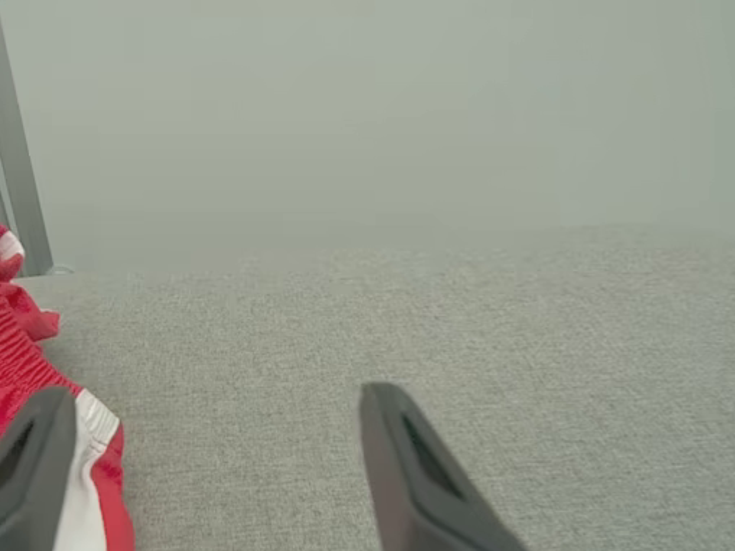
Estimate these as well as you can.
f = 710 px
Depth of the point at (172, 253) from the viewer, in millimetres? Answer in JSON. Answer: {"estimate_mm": 754}
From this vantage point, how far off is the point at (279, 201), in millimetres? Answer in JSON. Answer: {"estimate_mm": 758}
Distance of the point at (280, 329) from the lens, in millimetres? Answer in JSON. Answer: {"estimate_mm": 368}
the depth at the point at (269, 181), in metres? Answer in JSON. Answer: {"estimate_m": 0.75}
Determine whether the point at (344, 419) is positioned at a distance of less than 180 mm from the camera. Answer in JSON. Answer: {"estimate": false}
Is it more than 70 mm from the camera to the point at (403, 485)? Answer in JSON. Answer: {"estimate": true}
